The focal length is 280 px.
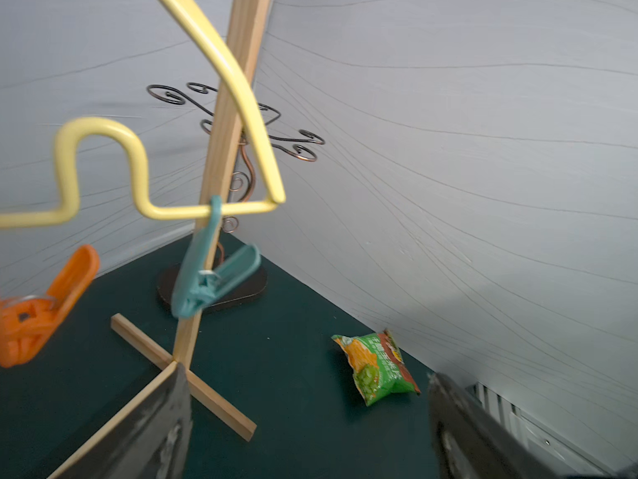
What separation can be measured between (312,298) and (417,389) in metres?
0.264

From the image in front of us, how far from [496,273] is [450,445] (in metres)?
0.539

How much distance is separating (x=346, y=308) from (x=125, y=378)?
0.470 metres

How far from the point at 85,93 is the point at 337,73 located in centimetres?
40.5

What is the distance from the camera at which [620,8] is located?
36.0 cm

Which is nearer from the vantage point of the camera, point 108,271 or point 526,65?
point 526,65

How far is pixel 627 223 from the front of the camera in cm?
43.4

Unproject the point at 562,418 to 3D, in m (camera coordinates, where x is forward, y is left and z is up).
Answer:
(0.583, -0.486, -0.334)

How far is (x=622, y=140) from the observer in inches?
15.92

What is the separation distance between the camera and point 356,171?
0.578 metres

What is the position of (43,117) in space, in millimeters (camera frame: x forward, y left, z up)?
(338, 350, 145)

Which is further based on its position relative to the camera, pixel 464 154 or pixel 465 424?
pixel 464 154

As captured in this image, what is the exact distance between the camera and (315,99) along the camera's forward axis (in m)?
0.561

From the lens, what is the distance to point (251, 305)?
1.866 feet

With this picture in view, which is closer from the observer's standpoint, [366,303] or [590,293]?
[590,293]

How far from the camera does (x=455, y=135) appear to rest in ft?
1.589

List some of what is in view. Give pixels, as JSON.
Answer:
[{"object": "teal clip", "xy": [192, 277]}]

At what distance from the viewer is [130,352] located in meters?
0.417
